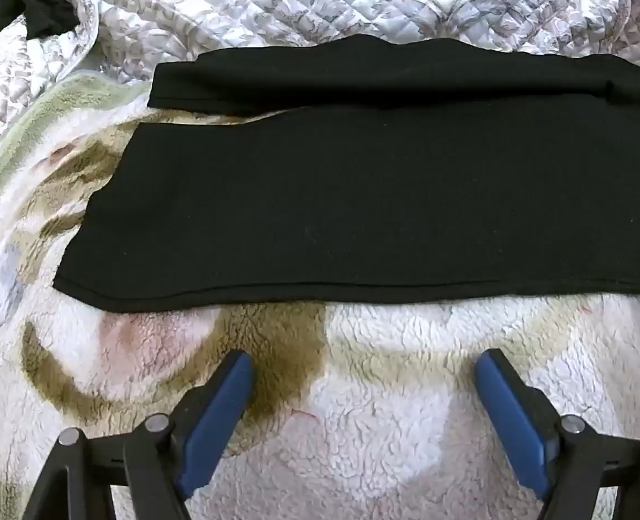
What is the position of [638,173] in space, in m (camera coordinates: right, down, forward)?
(0.204, -0.059, 0.142)

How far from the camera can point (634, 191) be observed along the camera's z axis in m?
0.135

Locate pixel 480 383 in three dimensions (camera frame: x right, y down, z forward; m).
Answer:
(0.051, 0.041, 0.096)

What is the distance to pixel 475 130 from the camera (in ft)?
0.628

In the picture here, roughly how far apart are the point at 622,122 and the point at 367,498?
1.005ft

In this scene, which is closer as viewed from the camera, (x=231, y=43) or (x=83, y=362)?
(x=83, y=362)

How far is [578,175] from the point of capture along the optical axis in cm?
14.9

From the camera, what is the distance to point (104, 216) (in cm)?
17.9

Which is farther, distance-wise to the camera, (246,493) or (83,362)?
(83,362)

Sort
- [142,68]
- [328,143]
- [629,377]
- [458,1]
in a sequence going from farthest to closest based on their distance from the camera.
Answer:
1. [142,68]
2. [458,1]
3. [328,143]
4. [629,377]

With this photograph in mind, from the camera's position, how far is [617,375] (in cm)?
8.7

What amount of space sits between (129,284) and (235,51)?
0.272 metres

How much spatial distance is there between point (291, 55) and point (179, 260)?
0.234 meters

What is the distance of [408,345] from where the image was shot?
117 mm

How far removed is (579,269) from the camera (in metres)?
0.116

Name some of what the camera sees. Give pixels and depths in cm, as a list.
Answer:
- fleece blanket (367,434): 9.9 cm

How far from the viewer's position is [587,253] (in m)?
0.119

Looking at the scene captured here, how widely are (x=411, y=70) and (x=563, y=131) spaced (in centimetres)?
12.4
